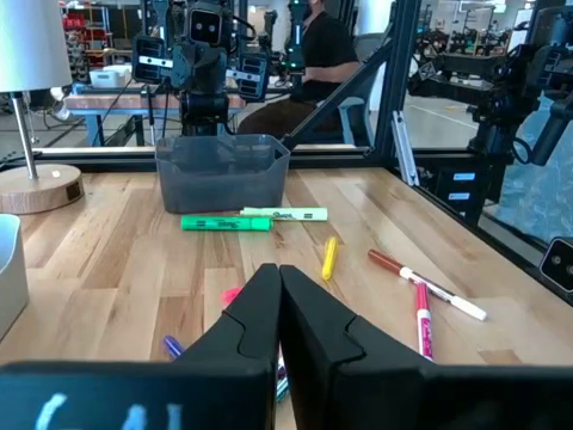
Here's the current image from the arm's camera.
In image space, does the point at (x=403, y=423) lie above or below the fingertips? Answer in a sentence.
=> The point at (x=403, y=423) appears below the fingertips in the picture.
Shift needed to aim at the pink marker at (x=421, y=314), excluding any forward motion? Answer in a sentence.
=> Pointing the fingers straight at the pink marker at (x=421, y=314) calls for a shift of 14.5 centimetres to the right and 14.5 centimetres down.
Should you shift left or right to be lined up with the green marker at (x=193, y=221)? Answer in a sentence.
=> Relative to the gripper, the green marker at (x=193, y=221) is on the left.
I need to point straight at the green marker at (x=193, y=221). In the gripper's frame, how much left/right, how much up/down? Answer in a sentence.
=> The alignment correction needed for the green marker at (x=193, y=221) in gripper coordinates is 8.5 centimetres to the left and 12.5 centimetres down.
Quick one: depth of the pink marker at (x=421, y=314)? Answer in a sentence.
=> The pink marker at (x=421, y=314) is at a depth of 34.7 centimetres.
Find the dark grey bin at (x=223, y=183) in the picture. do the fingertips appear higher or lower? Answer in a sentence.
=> The fingertips are lower in the picture.
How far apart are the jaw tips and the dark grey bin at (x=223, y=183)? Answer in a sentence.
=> The dark grey bin at (x=223, y=183) sits 44.7 centimetres from the gripper's fingertips.
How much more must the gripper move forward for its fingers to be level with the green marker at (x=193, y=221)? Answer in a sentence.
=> Projected onto the approach axis, the distance from the fingertips to the green marker at (x=193, y=221) comes to 38.8 centimetres.
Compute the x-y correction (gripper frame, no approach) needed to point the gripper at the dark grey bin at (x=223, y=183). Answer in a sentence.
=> Aligning the claw with the dark grey bin at (x=223, y=183) in the gripper's own frame takes 4.7 centimetres to the left and 8.5 centimetres down.
